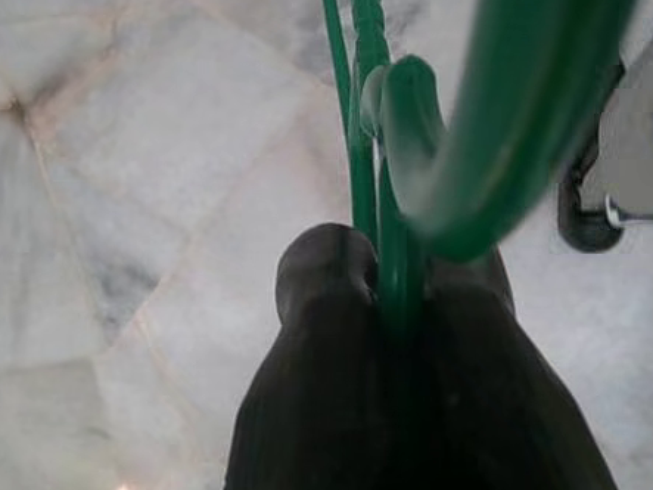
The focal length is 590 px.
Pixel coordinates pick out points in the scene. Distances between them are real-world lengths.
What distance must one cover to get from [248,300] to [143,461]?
0.293 meters

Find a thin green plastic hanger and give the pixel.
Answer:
[375, 157]

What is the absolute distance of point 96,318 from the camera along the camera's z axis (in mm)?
729

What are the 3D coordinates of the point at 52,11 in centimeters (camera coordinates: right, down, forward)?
(-31.1, -26.5, 66.8)

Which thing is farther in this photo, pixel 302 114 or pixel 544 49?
pixel 302 114

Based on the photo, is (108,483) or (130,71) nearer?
(130,71)

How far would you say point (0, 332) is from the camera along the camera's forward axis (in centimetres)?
77.8

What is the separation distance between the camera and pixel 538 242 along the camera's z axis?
603mm

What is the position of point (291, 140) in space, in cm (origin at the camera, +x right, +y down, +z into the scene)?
(-3.7, -10.9, 62.2)

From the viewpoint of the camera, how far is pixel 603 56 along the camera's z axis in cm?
7.5

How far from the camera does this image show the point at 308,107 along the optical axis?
0.614 metres

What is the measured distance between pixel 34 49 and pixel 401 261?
732 mm

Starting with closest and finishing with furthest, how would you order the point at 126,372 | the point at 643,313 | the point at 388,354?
the point at 388,354 < the point at 643,313 < the point at 126,372

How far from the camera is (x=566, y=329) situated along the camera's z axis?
609 mm

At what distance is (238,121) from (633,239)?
42.6cm

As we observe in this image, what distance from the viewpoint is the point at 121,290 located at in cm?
71.0

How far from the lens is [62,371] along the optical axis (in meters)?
0.767

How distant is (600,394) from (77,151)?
643 millimetres
